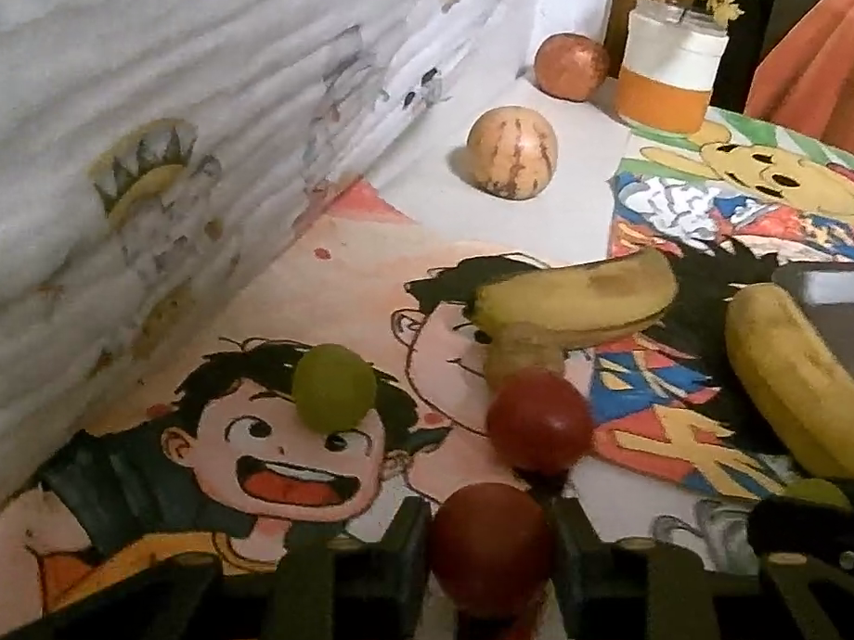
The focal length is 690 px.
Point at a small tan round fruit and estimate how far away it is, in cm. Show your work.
Position in the image: (511, 143)
Edge pixels: (468, 153), (557, 153)
Apparent size = 557 - 468 = 89 px
Real size ≈ 4.9 cm
Distance from the camera = focal length · real size / apparent size = 690 · 4.9 / 89 = 38.0 cm
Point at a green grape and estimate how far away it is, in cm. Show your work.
Position in the image: (335, 386)
Edge pixels: (335, 344), (335, 432)
Apparent size = 432 - 344 = 88 px
Real size ≈ 2.7 cm
Distance from the camera = focal length · real size / apparent size = 690 · 2.7 / 88 = 21.2 cm
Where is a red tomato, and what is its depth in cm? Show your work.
Position in the image: (541, 424)
Edge pixels: (504, 385), (575, 462)
Apparent size = √((575 - 504)² + (462 - 385)²) = 105 px
Real size ≈ 3.1 cm
Distance from the camera = focal length · real size / apparent size = 690 · 3.1 / 105 = 20.4 cm
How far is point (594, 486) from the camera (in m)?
0.20
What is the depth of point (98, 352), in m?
0.14
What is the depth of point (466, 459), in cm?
21.0
